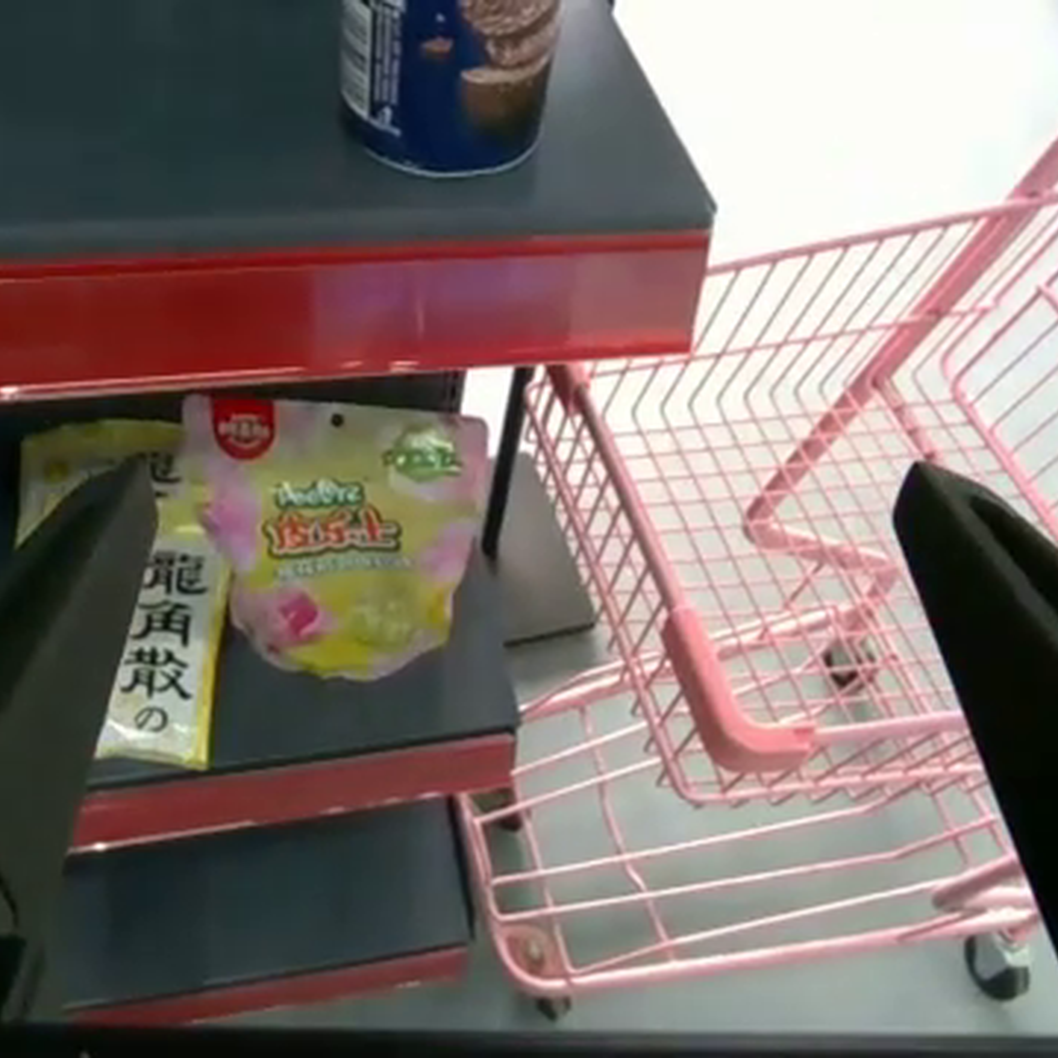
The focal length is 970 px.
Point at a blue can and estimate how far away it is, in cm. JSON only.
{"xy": [445, 60], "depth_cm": 26.3}
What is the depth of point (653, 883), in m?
1.09
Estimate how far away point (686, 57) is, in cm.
224.0
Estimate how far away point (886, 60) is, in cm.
231.3
